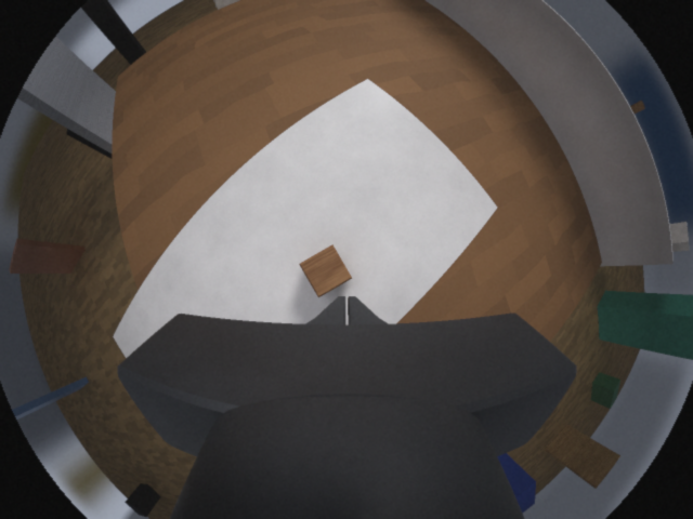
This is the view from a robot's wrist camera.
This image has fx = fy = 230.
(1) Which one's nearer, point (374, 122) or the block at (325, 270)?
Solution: block at (325, 270)
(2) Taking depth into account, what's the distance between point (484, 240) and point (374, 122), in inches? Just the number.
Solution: 7.7
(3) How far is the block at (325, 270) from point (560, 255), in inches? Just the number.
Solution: 14.6
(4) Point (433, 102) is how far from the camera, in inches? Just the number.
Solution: 9.8
